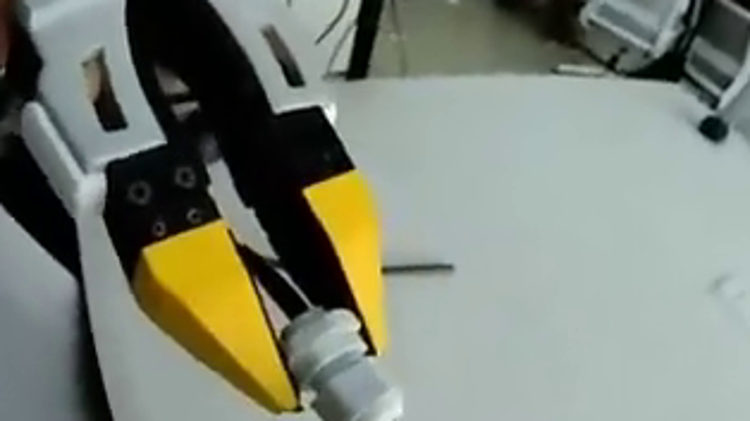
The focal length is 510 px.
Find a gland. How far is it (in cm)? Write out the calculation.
Position in the image: (342, 367)
Edges: (302, 396), (372, 354)
Span in the image = sqrt((372 - 302)^2 + (396 - 354)^2) = 82 px
True span ≈ 1.9 cm
Depth = focal length * true span / span in the image = 510 * 1.9 / 82 = 11.8 cm
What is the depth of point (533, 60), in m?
2.748
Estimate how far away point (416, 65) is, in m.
2.319
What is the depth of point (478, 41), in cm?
273.5
